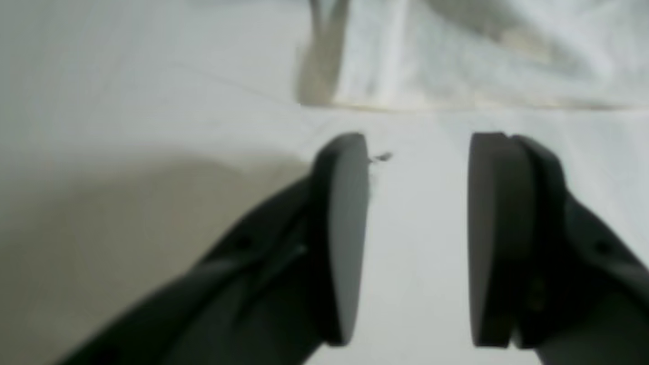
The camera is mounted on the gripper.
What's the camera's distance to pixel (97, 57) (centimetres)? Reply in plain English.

Seen from the camera, pixel (97, 57) lies at a depth of 17 centimeters.

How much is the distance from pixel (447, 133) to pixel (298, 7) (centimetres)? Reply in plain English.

The distance from pixel (447, 133) to pixel (298, 7) is 6 centimeters.

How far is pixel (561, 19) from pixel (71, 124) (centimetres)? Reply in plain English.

Measured point to point, pixel (561, 19) and pixel (71, 124) are 16 centimeters apart.

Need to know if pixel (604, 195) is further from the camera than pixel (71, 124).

No.

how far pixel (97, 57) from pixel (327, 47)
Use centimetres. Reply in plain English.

The 3D distance between pixel (97, 57) and pixel (327, 47) comes to 7 centimeters.

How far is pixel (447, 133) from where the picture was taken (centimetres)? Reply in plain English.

In camera coordinates, pixel (447, 133) has a depth of 15 centimeters.

